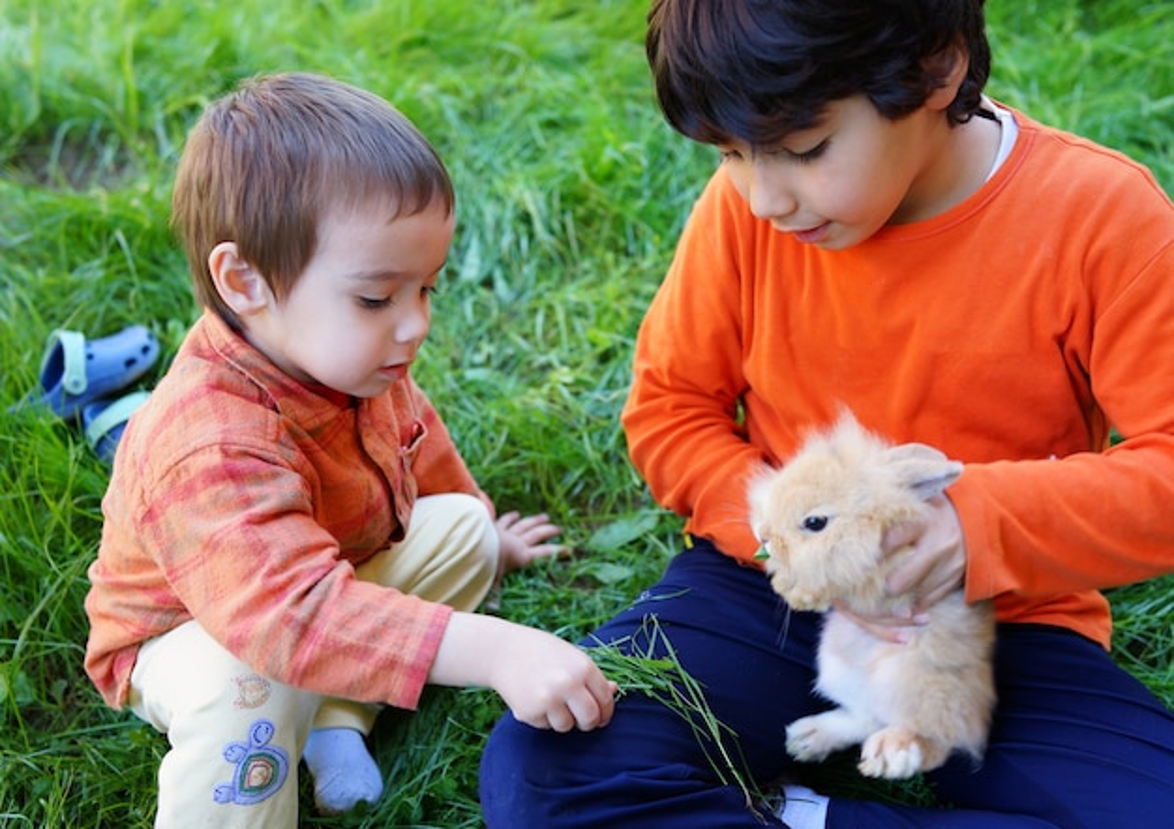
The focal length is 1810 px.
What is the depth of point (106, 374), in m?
1.20
